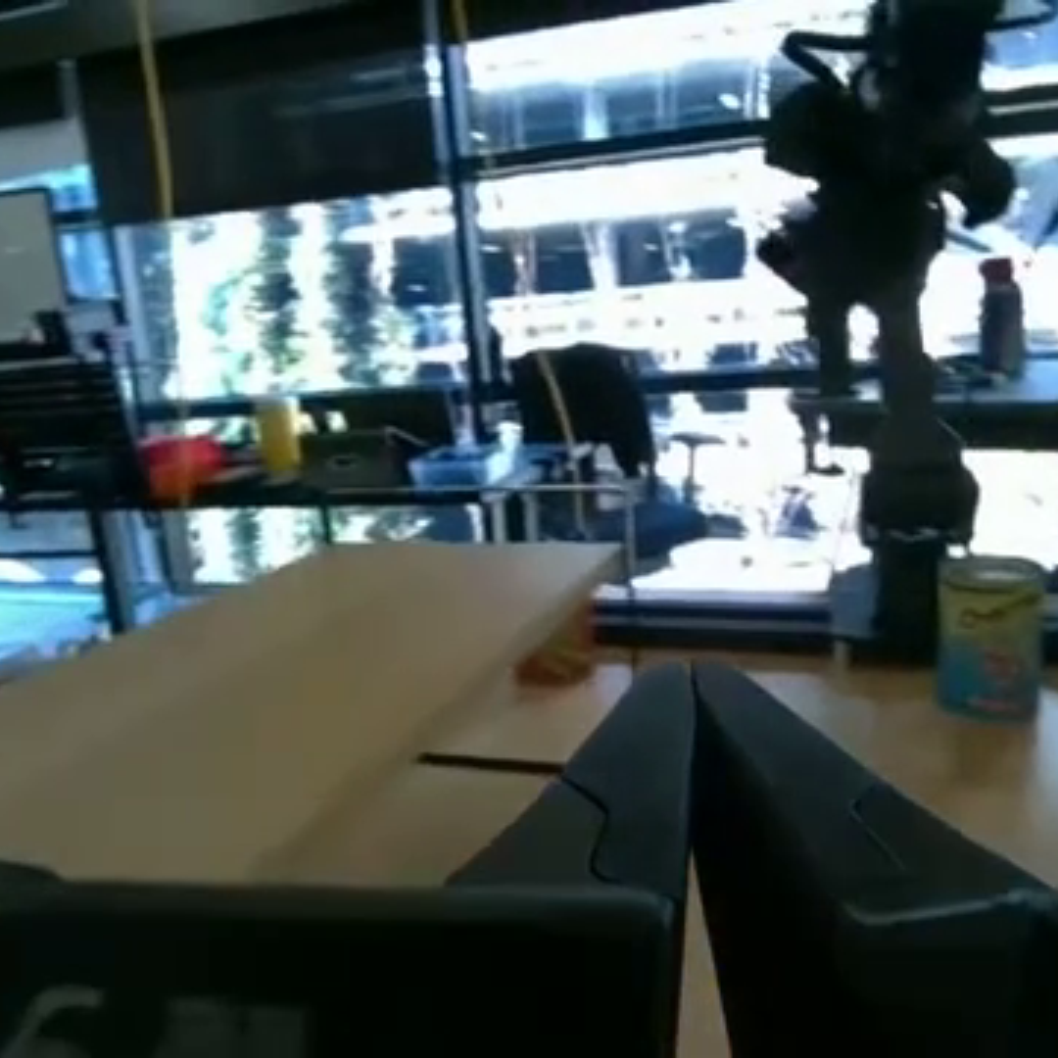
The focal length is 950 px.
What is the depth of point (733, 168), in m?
2.937
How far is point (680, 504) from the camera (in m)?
3.012
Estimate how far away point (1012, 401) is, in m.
1.104
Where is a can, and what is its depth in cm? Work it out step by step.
Position in the image: (991, 589)
Edges: (987, 718), (992, 560)
Span in pixels = √((992 - 987)² + (718 - 560)²) = 158 px
True span ≈ 10.7 cm
Depth = focal length × true span / span in pixels = 950 × 10.7 / 158 = 64.3 cm
